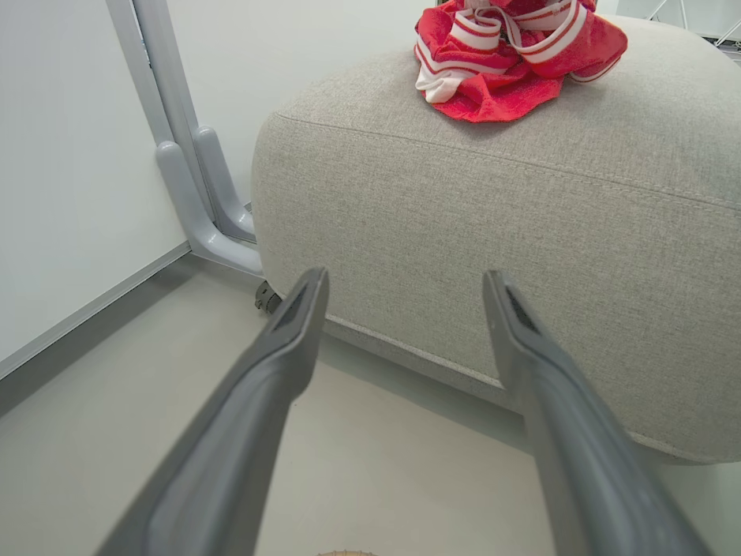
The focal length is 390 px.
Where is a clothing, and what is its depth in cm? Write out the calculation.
Location: (517, 57)
Edges: (415, 55), (621, 55)
Size in the image = 621 - 415 = 206 px
Real size: about 17.2 cm
Distance = focal length * real size / size in the image = 390 * 17.2 / 206 = 32.6 cm
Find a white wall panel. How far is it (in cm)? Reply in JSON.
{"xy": [8, 146], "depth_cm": 38.3}
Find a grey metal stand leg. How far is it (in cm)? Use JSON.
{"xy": [192, 187], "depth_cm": 58.8}
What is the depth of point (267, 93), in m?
0.699
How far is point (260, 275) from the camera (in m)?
0.585
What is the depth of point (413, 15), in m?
1.088
